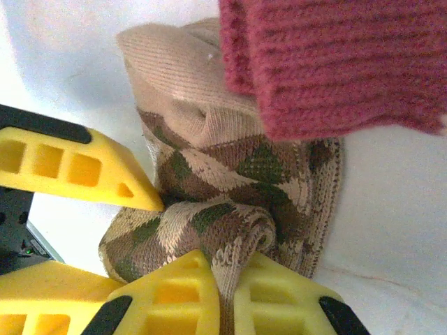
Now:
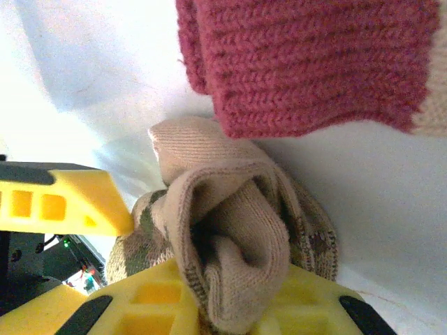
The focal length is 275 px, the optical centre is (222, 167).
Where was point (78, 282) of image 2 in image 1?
hidden
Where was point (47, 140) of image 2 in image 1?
hidden
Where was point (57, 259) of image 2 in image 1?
hidden
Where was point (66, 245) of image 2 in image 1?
hidden
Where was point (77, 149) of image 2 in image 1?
hidden
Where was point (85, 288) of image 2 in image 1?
hidden
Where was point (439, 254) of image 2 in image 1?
out of view
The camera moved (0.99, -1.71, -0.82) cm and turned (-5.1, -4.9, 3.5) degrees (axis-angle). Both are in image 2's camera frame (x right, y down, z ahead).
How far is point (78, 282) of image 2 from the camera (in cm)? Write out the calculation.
In image 1: hidden, so can't triangulate
Estimated depth ≈ 46.7 cm
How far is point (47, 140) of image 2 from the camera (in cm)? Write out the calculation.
In image 1: hidden, so can't triangulate
Estimated depth ≈ 30.7 cm
